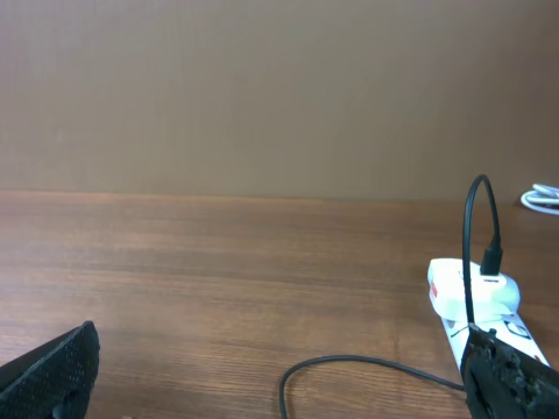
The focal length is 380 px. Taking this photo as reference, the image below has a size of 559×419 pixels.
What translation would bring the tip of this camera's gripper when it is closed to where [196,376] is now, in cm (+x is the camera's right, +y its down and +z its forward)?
(-7.0, 10.5, 21.9)

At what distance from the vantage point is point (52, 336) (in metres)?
0.36

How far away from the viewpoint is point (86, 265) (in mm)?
468

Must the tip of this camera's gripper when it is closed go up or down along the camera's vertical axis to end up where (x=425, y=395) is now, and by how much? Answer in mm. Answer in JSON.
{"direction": "down", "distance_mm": 110}

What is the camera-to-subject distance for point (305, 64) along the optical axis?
55.1cm

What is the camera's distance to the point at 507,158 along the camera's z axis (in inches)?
22.62

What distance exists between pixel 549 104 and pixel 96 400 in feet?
2.15

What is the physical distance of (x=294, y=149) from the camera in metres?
0.61

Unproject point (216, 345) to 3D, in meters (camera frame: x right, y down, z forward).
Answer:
(-0.058, 0.124, 0.344)

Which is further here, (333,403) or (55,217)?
(55,217)

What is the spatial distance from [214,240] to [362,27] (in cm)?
35.9

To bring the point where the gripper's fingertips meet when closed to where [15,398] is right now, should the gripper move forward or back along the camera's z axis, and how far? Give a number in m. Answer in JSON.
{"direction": "back", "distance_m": 0.028}

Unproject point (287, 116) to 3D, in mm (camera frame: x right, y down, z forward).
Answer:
(12, -144, 587)

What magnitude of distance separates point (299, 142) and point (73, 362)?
0.54 m

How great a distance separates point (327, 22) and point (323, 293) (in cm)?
37.0

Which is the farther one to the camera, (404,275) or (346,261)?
(346,261)

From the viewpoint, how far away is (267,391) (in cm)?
29.8

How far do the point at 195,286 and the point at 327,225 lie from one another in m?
0.22

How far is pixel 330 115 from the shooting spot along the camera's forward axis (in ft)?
1.90

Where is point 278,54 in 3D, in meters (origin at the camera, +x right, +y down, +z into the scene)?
(-0.001, -0.227, 0.548)

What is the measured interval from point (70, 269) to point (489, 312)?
0.46 m

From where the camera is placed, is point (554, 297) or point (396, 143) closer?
point (554, 297)

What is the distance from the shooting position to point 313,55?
0.54 meters

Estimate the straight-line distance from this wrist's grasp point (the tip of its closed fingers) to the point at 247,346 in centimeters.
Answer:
26.4

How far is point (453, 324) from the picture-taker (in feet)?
1.07

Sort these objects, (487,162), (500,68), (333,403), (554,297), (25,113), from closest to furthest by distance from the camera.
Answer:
(333,403), (554,297), (500,68), (487,162), (25,113)

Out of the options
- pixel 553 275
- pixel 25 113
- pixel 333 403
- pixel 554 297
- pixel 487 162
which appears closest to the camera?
pixel 333 403
